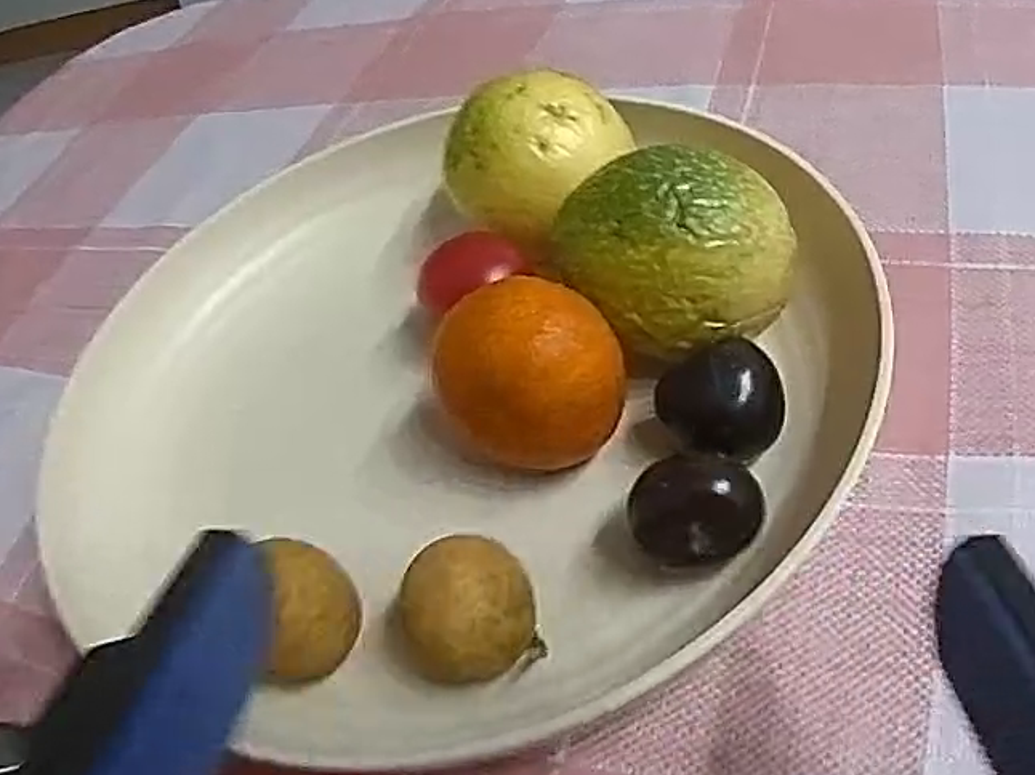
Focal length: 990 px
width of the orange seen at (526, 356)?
The orange seen at (526, 356): about 3.7cm.

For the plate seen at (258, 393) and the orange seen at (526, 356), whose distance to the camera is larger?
The plate is farther.

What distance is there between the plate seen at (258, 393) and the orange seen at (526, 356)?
Approximately 9.5cm.

